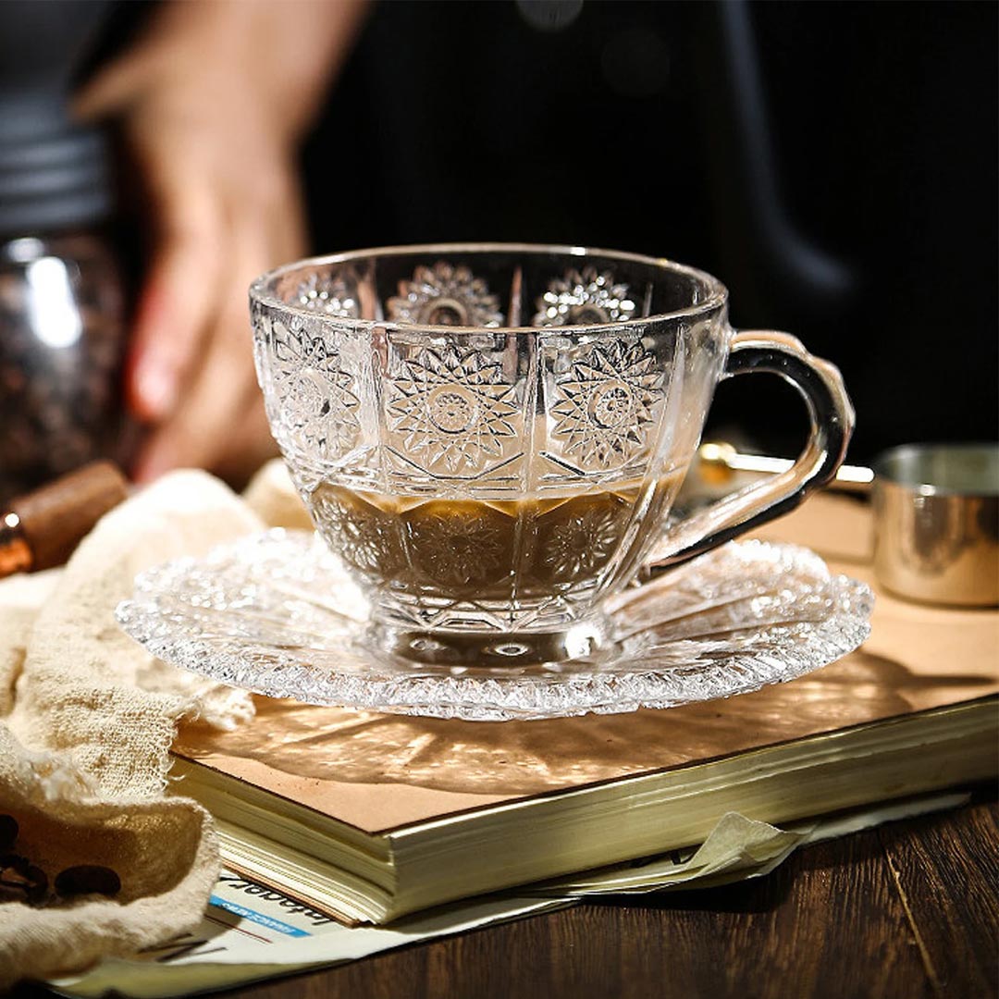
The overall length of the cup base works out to 0.046 m.
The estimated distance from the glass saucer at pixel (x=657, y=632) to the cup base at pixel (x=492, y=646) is 0.034 m.
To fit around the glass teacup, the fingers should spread 0.104 m.
